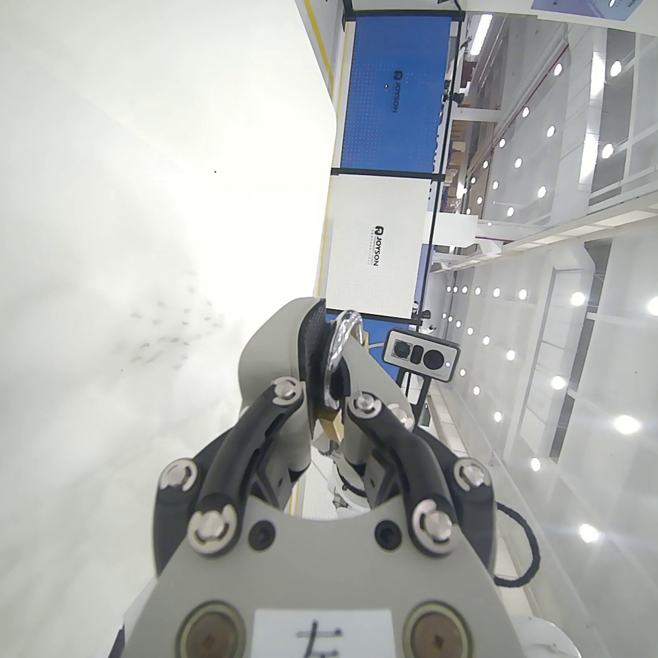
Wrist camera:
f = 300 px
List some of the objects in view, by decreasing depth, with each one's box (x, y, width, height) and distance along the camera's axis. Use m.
1. ceiling light: [578, 0, 37, 543], 4.033 m
2. ceiling light: [613, 415, 28, 20], 3.778 m
3. white partition panel: [327, 175, 103, 142], 3.023 m
4. blue partition panel: [340, 16, 111, 157], 2.701 m

